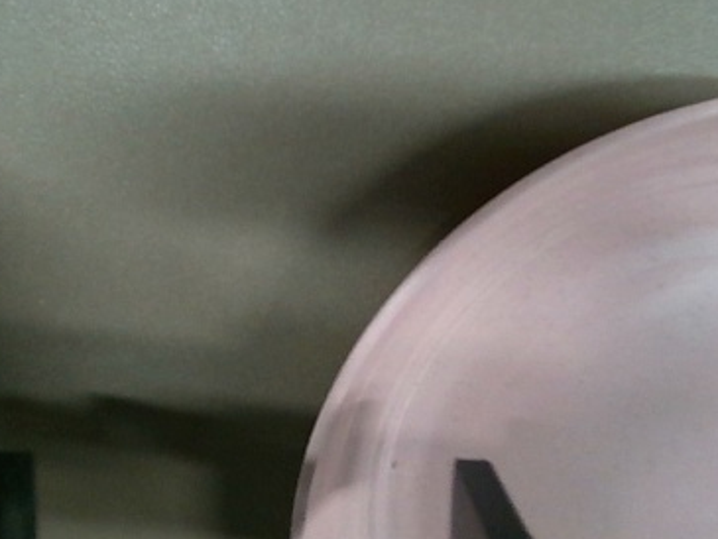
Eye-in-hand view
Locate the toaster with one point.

Not in view

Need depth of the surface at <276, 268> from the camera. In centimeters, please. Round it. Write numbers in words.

Seventeen centimetres

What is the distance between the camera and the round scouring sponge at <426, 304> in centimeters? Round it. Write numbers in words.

Not in the image

